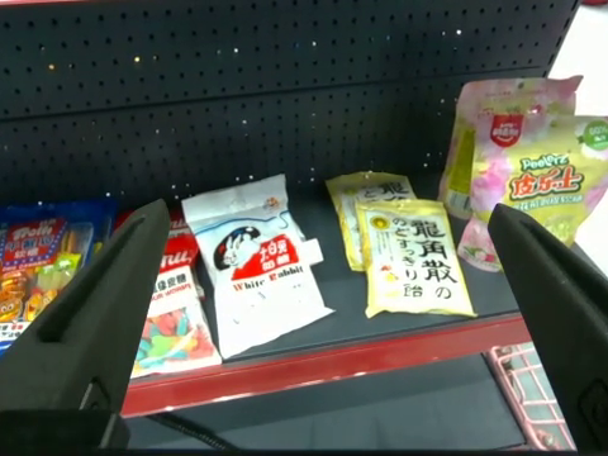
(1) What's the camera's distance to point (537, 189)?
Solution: About 492 millimeters from the camera.
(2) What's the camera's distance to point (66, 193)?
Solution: About 601 millimeters from the camera.
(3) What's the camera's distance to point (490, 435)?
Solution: About 798 millimeters from the camera.
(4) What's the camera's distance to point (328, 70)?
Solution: About 555 millimeters from the camera.
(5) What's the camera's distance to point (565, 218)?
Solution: About 511 millimeters from the camera.
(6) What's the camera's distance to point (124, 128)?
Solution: About 554 millimeters from the camera.
